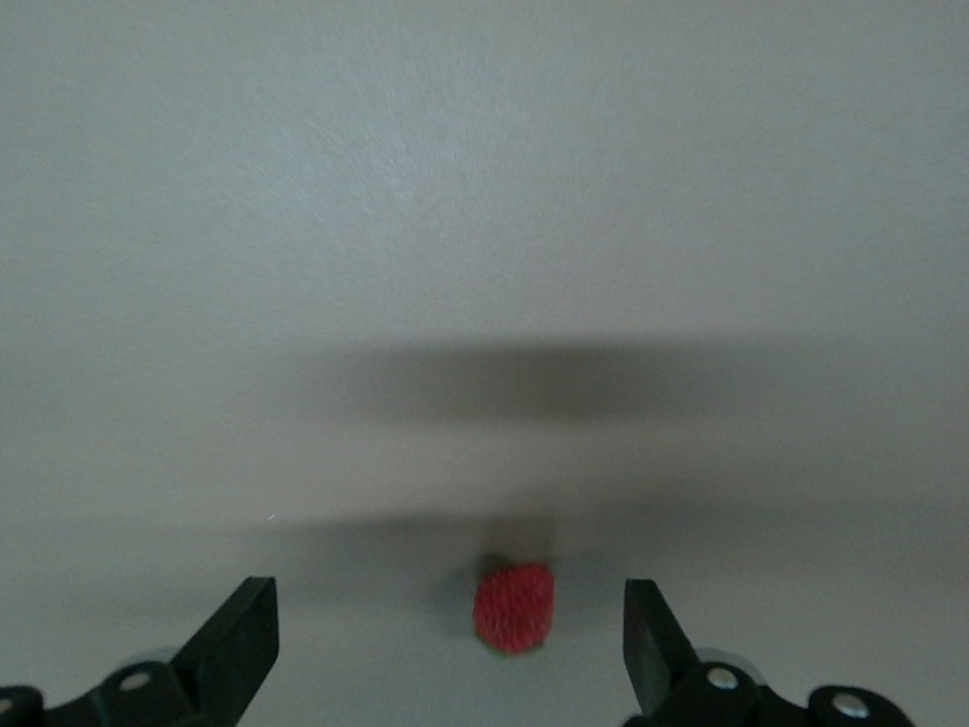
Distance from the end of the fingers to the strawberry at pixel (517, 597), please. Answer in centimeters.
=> 6.1 centimeters
